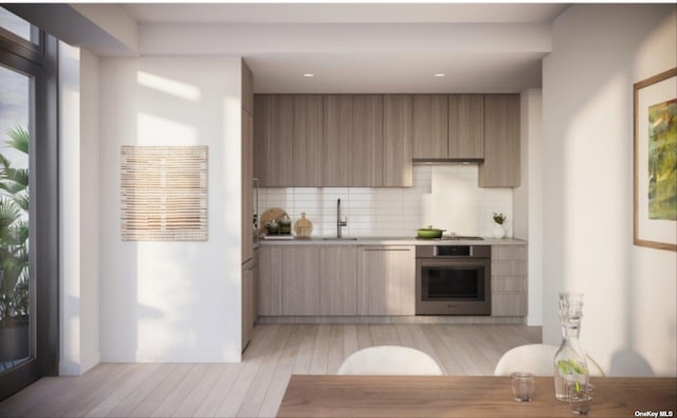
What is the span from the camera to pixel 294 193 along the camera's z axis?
22.8 ft

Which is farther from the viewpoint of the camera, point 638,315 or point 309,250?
point 309,250

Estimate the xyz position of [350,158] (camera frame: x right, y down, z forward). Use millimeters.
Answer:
(139, -579, 6652)

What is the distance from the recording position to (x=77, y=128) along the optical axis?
455cm

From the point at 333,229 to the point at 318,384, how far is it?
5.09 meters

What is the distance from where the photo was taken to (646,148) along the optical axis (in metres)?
3.15

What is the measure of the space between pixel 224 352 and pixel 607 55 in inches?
143

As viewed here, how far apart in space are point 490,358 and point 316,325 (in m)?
2.03

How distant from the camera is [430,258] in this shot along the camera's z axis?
6.34 m

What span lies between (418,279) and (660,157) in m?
3.57

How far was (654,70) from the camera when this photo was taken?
3105 millimetres

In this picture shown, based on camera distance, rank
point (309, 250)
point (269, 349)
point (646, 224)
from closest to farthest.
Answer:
point (646, 224)
point (269, 349)
point (309, 250)

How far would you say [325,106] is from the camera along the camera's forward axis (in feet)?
21.7

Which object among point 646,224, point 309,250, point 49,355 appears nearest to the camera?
point 646,224

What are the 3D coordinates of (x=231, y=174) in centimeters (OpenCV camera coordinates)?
(-90, -29, 490)

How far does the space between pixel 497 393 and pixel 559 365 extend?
0.22 metres

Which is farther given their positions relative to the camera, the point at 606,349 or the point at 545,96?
the point at 545,96

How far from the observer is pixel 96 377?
4.47m

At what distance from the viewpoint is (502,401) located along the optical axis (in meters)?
1.76

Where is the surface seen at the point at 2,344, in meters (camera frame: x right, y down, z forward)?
(-2.34, 0.94, 4.07)

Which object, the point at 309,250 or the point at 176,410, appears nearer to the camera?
the point at 176,410

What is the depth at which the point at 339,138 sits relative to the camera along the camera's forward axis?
21.8 feet

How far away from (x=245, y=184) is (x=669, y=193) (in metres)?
3.32
